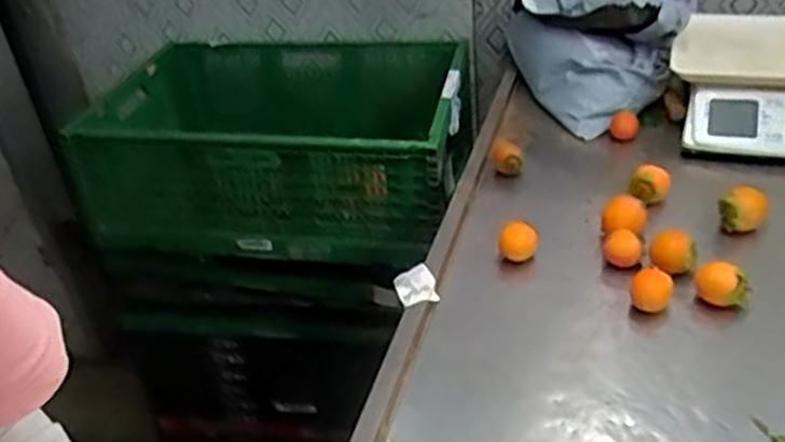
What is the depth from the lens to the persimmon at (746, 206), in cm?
83.1
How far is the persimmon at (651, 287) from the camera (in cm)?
74.6
